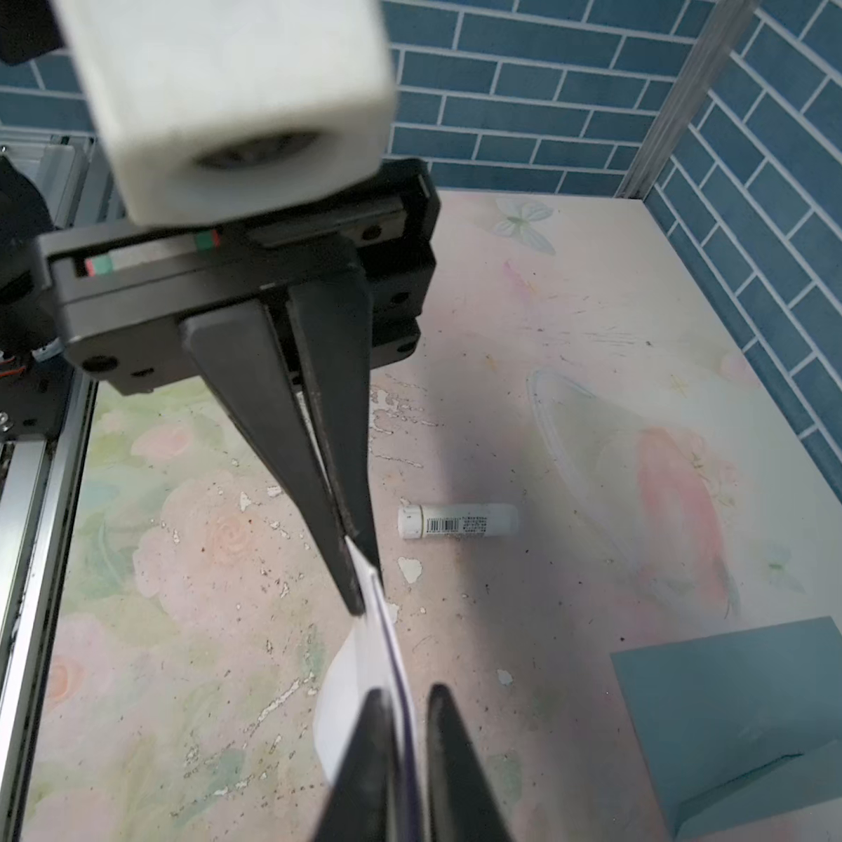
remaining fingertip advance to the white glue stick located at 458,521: 251mm
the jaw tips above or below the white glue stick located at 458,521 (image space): below
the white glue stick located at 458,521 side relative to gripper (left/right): right
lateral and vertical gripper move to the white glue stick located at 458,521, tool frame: 50mm to the right / 138mm down
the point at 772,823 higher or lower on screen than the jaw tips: lower
